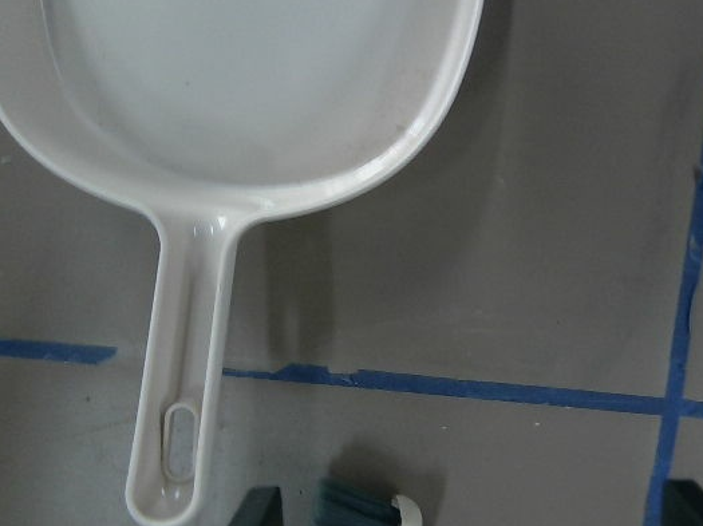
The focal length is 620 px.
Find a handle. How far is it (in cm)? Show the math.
Location: (198, 356)
Edges: (144, 368), (219, 377)
Apparent size = sqrt((219 - 144)**2 + (377 - 368)**2) = 76 px
Physical size ~ 3.1 cm
Depth = focal length * physical size / apparent size = 620 * 3.1 / 76 = 25.3 cm
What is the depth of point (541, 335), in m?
0.339
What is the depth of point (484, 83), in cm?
32.5
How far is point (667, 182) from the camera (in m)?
0.332
